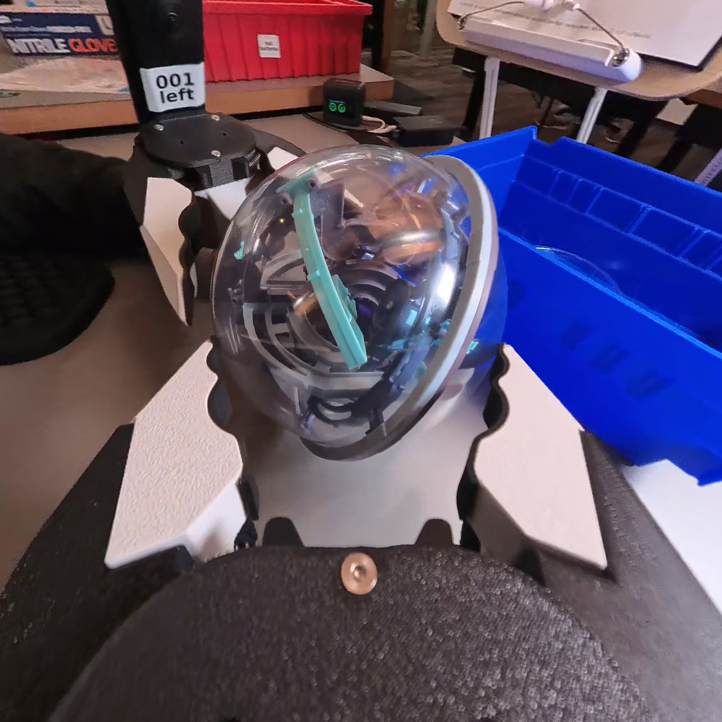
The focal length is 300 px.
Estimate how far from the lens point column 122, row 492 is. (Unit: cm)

That's 6.6cm.

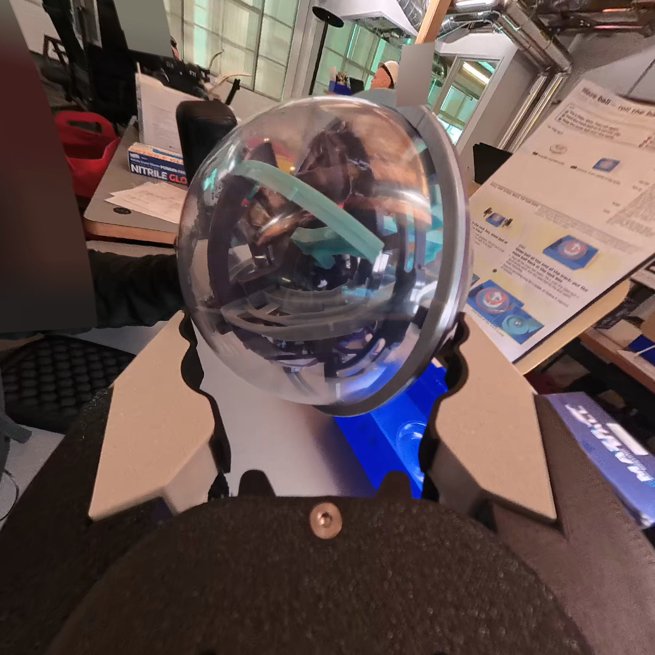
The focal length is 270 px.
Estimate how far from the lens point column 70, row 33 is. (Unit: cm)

That's 202.0cm.

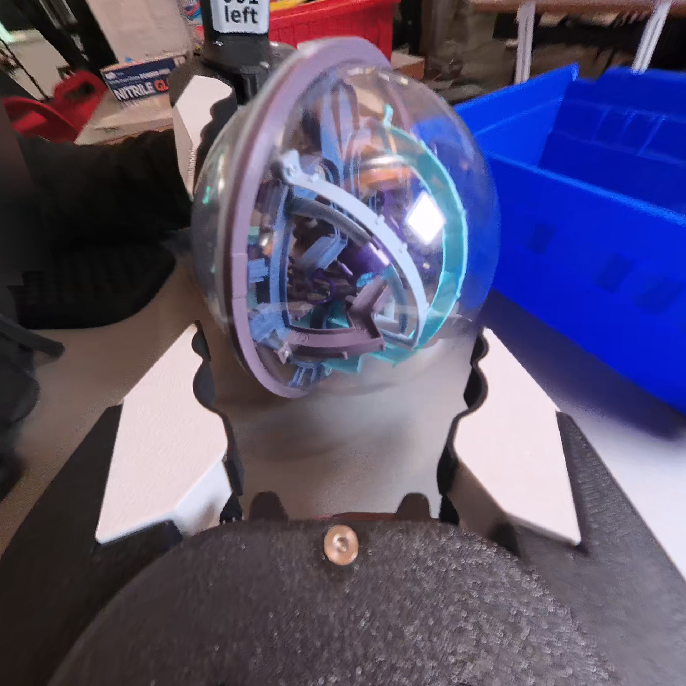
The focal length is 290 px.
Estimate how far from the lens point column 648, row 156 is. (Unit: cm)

That's 26.6cm.

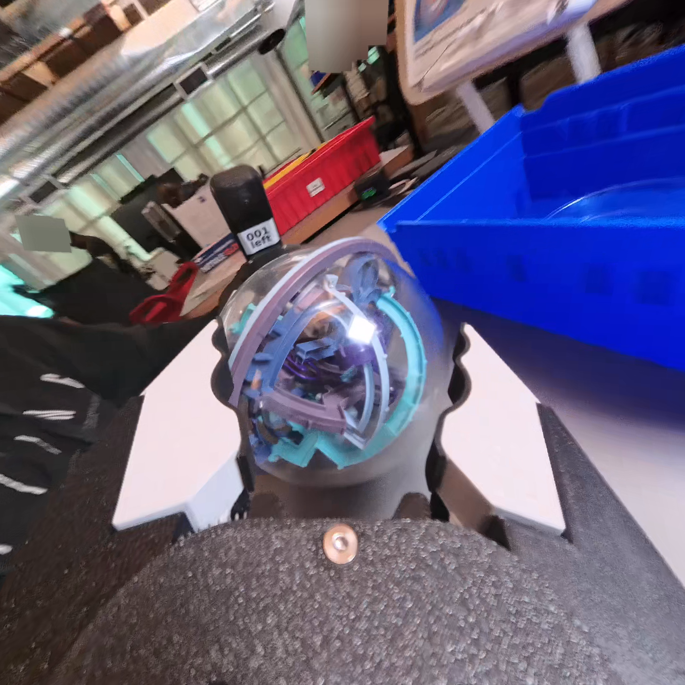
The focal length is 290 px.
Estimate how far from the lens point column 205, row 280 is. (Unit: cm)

That's 95.0cm.

